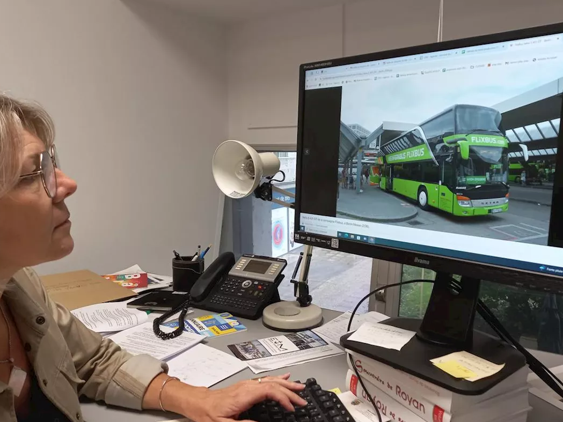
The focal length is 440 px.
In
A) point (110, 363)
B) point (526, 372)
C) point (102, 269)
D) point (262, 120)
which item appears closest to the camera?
point (526, 372)

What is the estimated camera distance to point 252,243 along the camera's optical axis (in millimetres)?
2915

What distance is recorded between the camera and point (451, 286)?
0.88 metres

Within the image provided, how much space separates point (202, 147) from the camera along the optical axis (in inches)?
105

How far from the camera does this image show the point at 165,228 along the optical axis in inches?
99.0

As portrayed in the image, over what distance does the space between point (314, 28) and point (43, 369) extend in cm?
207

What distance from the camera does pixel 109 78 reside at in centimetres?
215

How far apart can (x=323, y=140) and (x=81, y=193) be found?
1.49 metres

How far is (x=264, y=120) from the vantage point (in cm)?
261

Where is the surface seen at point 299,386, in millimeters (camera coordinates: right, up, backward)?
(34, -340, -842)

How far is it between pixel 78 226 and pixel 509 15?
6.86ft

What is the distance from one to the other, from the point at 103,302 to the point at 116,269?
0.83m

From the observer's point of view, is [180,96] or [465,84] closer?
[465,84]

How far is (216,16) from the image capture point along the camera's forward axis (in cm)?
255

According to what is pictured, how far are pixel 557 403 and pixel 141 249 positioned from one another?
2024mm

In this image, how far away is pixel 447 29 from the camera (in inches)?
75.3

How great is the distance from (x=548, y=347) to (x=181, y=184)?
6.45ft

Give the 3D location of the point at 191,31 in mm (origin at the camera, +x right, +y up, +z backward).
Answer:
(-516, 1024, -2533)

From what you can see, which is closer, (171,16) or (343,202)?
(343,202)

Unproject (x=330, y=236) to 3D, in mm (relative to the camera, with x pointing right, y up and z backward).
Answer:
(116, -61, -1036)

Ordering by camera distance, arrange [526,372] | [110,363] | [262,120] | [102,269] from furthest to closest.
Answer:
[262,120] > [102,269] > [110,363] > [526,372]

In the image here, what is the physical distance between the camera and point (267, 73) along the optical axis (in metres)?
2.57
